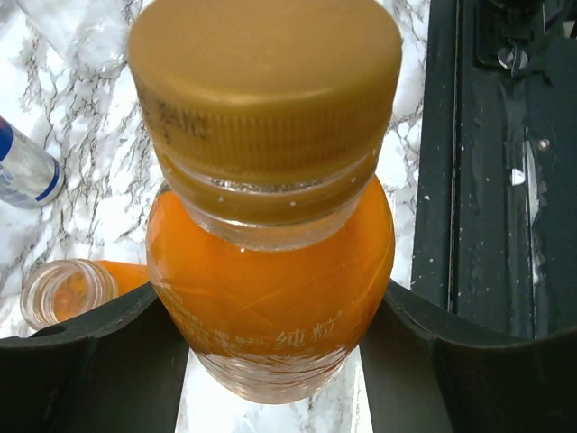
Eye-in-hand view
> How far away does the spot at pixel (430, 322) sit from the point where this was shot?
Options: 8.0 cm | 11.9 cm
8.0 cm
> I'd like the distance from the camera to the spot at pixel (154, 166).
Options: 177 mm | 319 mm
319 mm
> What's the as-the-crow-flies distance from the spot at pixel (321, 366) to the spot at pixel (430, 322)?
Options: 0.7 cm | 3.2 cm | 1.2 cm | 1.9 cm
3.2 cm
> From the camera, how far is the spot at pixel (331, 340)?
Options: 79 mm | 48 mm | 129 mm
79 mm
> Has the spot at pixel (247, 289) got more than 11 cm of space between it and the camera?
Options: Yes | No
No
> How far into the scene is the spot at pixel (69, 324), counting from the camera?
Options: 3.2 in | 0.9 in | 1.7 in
3.2 in
